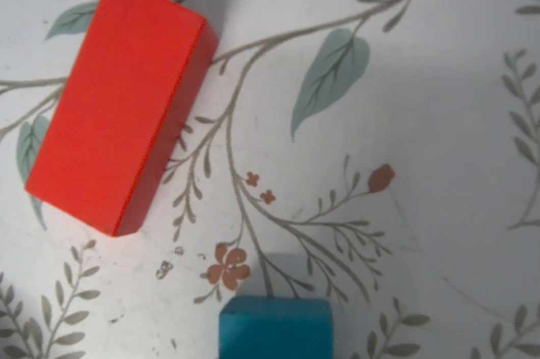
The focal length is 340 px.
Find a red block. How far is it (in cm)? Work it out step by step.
Position in the image: (122, 105)
Opposite edges: (76, 218), (168, 0)
Apparent span = √((168 − 76)² + (218 − 0)²) = 237 px
True span ≈ 5.9 cm
Distance = focal length × true span ÷ apparent span = 340 × 5.9 ÷ 237 = 8.5 cm
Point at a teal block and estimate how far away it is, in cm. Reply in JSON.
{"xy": [276, 337], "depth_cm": 8.4}
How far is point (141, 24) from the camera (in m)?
0.090
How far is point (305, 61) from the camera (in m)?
0.100
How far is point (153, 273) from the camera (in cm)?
10.5
